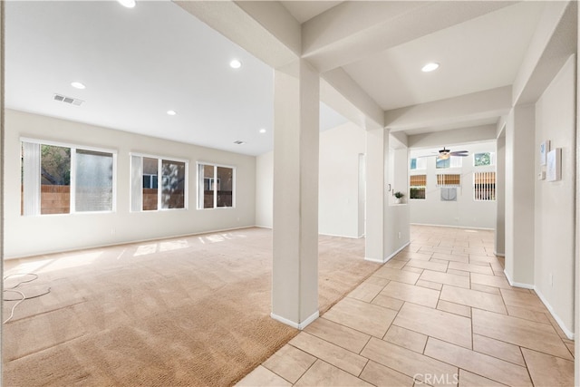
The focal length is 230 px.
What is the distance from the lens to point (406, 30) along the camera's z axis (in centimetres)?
174

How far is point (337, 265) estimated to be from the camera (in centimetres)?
394

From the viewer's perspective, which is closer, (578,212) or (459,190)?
(578,212)

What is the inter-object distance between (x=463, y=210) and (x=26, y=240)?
1167 cm

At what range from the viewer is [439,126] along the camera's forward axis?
483 centimetres

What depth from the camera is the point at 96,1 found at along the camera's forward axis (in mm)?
2203

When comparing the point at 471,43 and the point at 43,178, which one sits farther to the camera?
the point at 43,178

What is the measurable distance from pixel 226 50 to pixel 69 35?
1.68m

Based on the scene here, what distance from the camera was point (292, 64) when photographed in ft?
6.93

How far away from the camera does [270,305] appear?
8.18 ft

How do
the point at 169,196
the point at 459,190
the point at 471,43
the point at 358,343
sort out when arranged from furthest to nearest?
the point at 459,190, the point at 169,196, the point at 471,43, the point at 358,343

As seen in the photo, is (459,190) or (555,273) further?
(459,190)

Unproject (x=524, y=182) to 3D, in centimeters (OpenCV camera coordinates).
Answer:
(296, -14, 293)

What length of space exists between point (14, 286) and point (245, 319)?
3227 mm

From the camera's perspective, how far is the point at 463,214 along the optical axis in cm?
815

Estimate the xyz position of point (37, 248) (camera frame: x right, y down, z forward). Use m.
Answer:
(-4.82, 1.06, 4.43)

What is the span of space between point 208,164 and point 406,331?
6.66 meters

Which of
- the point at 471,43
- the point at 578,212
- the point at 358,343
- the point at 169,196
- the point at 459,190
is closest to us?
the point at 578,212

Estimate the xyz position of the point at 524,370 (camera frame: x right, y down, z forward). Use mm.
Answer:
(1627, 1227, 1609)

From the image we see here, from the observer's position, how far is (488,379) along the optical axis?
1.53 meters

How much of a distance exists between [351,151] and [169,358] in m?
6.02

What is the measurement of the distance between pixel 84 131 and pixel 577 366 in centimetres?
730

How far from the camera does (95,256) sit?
14.6 feet
